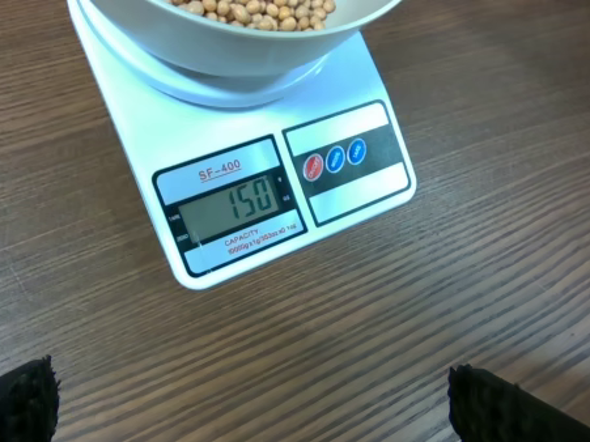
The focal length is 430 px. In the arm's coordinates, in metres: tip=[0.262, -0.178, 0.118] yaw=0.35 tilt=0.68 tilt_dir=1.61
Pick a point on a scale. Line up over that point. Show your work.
Scale: pixel (270, 162)
Spot straight below the gripper: (202, 345)
Gap right in the picture ≈ 0.030 m
Gap up in the picture ≈ 0.094 m
Picture right, in the arm's axes = (cos(yaw), sin(yaw)) = (cos(0.35), sin(0.35)) = (0.939, 0.343)
Picture up, in the arm's axes = (-sin(yaw), cos(yaw)) = (-0.343, 0.939)
Move = gap right × picture right + gap up × picture up = 0.030 × (0.939, 0.343) + 0.094 × (-0.343, 0.939) = (-0.004, 0.099) m
New position = tip + move = (0.262, -0.178) + (-0.004, 0.099) = (0.258, -0.079) m
Distance to move = √((-0.004)² + 0.099²) = 0.099 m
Lined up already (within 0.02 m)? 0.099 ≥ 0.02, so no
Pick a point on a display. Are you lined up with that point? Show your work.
Display: pixel (241, 203)
Spot straight below the gripper: (202, 345)
Gap right in the picture ≈ 0.016 m
Gap up in the picture ≈ 0.072 m
Picture right, in the arm's axes = (cos(yaw), sin(yaw)) = (cos(0.35), sin(0.35)) = (0.939, 0.343)
Picture up, in the arm's axes = (-sin(yaw), cos(yaw)) = (-0.343, 0.939)
Move = gap right × picture right + gap up × picture up = 0.016 × (0.939, 0.343) + 0.072 × (-0.343, 0.939) = (-0.010, 0.073) m
New position = tip + move = (0.262, -0.178) + (-0.010, 0.073) = (0.252, -0.105) m
Distance to move = √((-0.010)² + 0.073²) = 0.074 m
Lined up (within 0.02 m)? 0.074 ≥ 0.02, so no
